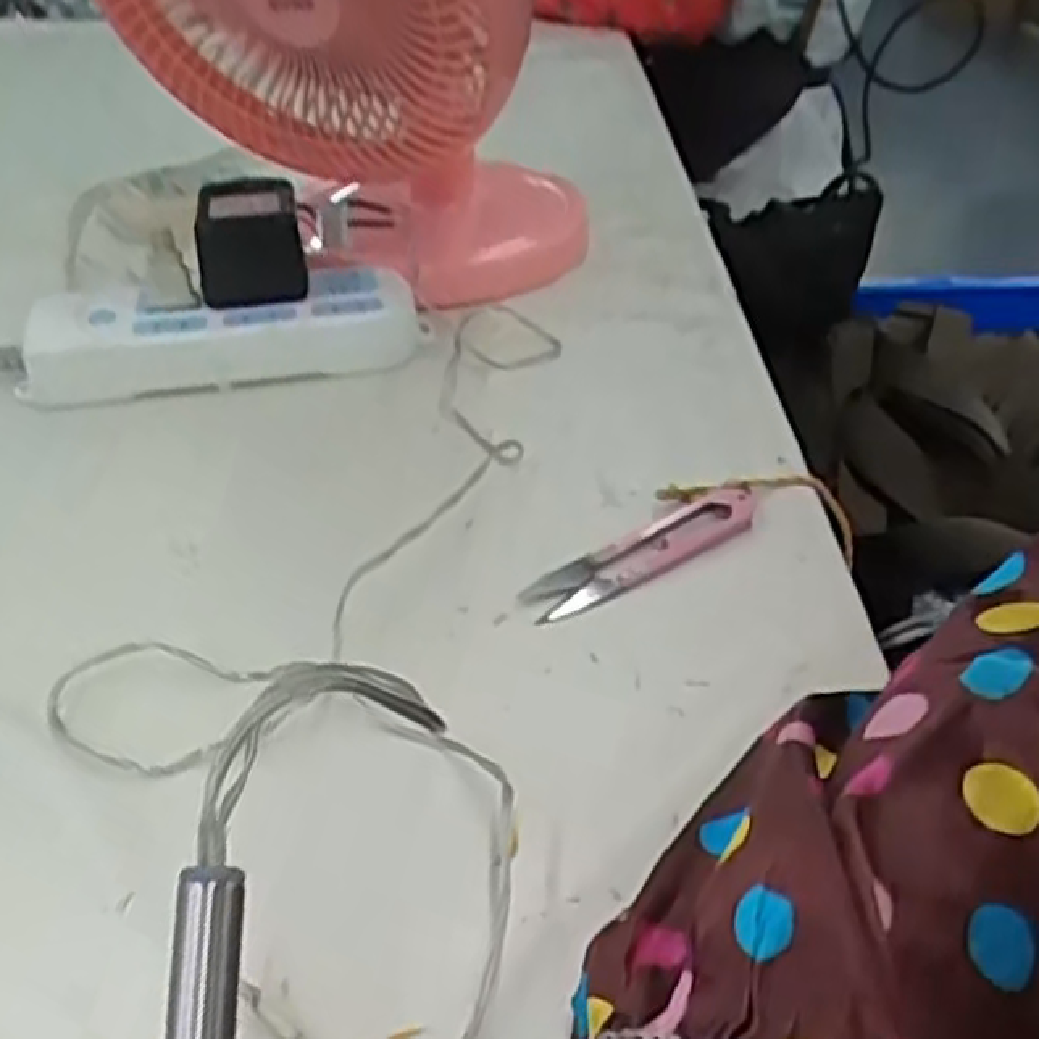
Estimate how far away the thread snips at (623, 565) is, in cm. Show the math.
Edges: (523, 605), (752, 490)
Actual size ≈ 9.6 cm
Apparent size = √((752 − 523)² + (605 − 490)²) = 256 px
Focal length ≈ 1170 px
Depth = focal length × actual size ÷ apparent size = 1170 × 9.6 ÷ 256 = 43.9 cm
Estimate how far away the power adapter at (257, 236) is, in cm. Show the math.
Edges: (250, 178), (250, 307)
Actual size ≈ 6.4 cm
Apparent size = 307 − 178 = 129 px
Depth = focal length × actual size ÷ apparent size = 1170 × 6.4 ÷ 129 = 58.0 cm
